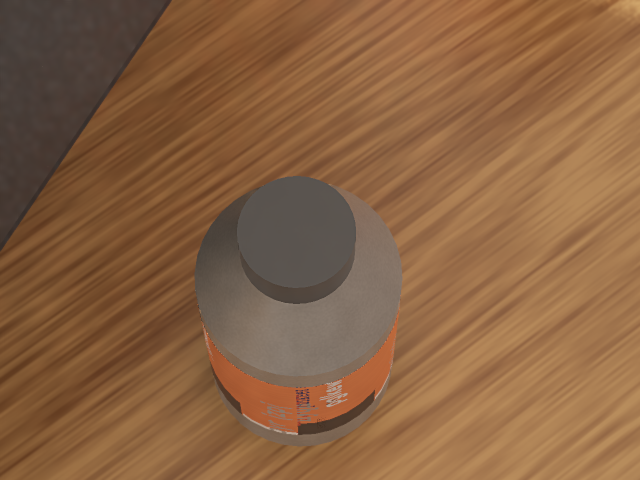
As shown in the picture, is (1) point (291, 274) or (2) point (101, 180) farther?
(2) point (101, 180)

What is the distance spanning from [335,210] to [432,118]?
0.461 feet

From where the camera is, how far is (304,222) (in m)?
0.461

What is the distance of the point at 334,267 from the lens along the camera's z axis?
45.7cm

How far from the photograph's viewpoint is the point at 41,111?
20.42 inches

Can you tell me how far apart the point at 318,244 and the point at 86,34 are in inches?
4.14

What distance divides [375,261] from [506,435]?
0.338 ft

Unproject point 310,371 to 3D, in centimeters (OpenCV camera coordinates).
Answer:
(-0.3, 3.5, 48.3)

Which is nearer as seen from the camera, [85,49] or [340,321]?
[340,321]

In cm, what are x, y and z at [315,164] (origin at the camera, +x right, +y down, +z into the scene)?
(-0.1, -2.4, 59.0)

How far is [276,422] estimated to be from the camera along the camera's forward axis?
0.534 m

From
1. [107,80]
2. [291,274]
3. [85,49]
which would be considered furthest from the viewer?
[107,80]

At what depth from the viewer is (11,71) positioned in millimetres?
460

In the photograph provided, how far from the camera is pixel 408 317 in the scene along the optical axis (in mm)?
572

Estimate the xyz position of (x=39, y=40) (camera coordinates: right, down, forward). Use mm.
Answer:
(-72, -51, 469)

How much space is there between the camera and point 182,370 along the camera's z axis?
56.7 cm

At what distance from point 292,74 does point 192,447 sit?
12.8 centimetres

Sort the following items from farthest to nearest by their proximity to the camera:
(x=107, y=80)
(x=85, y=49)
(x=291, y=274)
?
(x=107, y=80) → (x=85, y=49) → (x=291, y=274)

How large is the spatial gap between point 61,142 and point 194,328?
0.071m

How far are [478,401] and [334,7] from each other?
0.142 metres

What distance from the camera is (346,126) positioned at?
1.950ft

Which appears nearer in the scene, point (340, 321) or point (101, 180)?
point (340, 321)

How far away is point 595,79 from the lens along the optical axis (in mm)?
600
